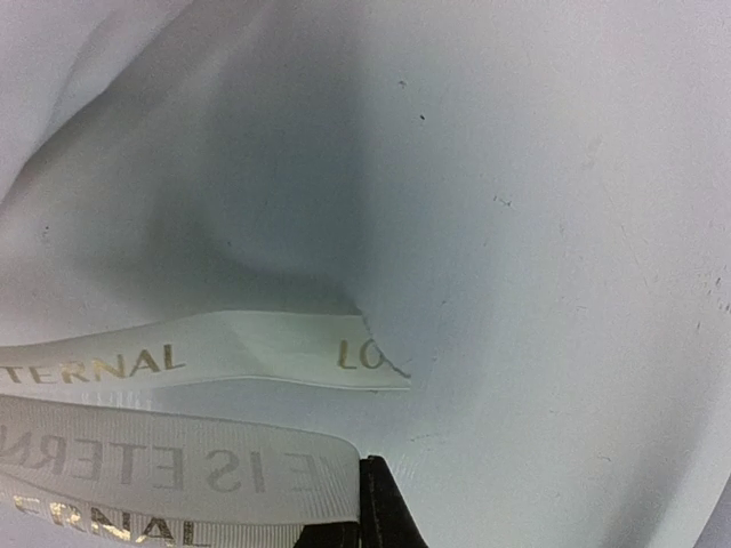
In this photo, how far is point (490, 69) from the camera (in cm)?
12.6

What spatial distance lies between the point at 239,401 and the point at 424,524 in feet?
0.24

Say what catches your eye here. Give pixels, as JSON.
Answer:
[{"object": "ribbon strip", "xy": [171, 457]}]

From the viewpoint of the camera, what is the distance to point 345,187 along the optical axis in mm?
119

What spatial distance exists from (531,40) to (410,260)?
0.342 ft

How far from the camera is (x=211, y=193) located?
0.11 meters

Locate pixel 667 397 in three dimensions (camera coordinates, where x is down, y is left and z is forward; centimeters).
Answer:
(6.8, -17.1, 16.3)

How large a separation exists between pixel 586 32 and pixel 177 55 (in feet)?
0.55

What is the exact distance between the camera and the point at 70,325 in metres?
0.10

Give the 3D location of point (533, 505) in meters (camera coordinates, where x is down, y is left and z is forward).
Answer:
(0.106, -0.081, 0.147)

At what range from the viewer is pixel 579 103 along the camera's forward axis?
0.14 m

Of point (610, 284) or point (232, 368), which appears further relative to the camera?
point (610, 284)

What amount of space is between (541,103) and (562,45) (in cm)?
3.5

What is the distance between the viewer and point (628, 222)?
5.69 inches

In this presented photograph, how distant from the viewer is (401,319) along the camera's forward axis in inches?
4.95

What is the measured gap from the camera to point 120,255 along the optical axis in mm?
106
